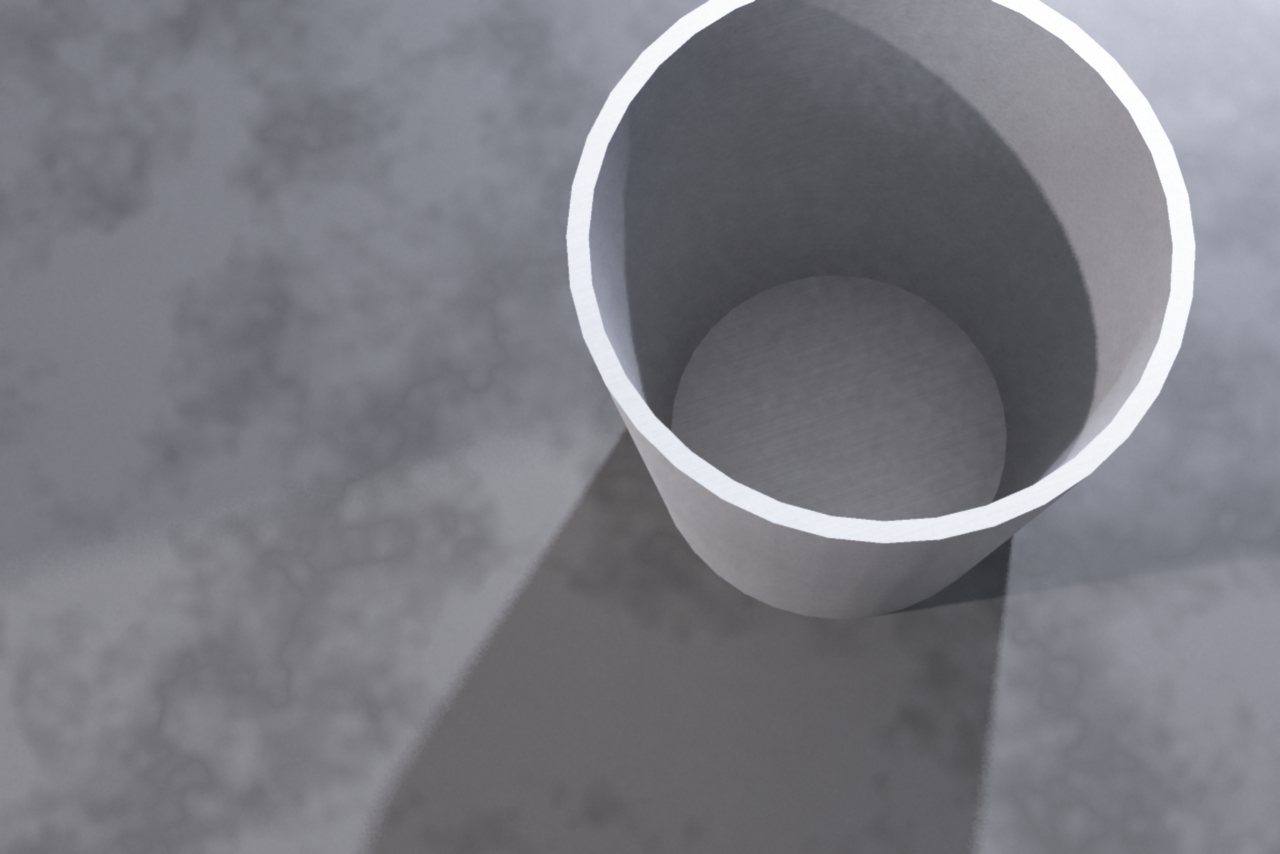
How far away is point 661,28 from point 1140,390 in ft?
0.475

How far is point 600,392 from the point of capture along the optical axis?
53.1 cm

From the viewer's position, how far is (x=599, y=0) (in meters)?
0.553

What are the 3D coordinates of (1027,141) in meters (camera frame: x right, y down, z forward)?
(0.057, -0.042, 0.479)

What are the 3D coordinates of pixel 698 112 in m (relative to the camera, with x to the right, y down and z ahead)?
(0.009, -0.046, 0.472)

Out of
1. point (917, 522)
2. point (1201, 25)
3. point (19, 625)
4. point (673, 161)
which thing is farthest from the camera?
point (1201, 25)

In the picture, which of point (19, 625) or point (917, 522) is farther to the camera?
point (19, 625)

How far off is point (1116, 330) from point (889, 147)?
2.02 inches

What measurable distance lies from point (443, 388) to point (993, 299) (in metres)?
0.091

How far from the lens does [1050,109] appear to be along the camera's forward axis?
468mm

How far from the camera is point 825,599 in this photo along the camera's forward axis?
0.496 metres

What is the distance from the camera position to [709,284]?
518 millimetres

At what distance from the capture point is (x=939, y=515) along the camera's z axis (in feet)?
1.709

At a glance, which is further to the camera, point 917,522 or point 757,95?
point 757,95

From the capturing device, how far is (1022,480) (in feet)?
1.641

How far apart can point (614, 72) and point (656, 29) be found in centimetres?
1.1

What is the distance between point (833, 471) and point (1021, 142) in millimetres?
70

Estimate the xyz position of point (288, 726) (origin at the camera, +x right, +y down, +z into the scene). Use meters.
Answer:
(-0.056, 0.048, 0.513)

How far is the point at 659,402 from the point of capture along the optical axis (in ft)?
1.679

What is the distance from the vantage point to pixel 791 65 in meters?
0.475

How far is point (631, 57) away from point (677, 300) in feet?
0.196

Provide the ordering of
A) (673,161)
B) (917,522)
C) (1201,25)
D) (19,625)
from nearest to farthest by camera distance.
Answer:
(917,522), (673,161), (19,625), (1201,25)
